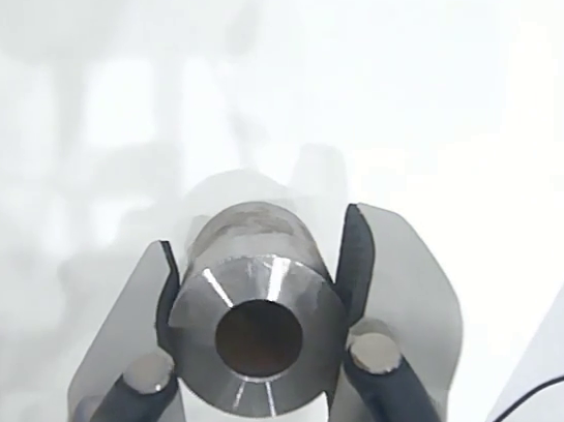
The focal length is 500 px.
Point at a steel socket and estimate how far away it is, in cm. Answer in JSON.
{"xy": [254, 320], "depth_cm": 10.1}
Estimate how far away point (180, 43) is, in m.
0.13
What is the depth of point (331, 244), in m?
0.15
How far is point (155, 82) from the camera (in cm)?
13.6
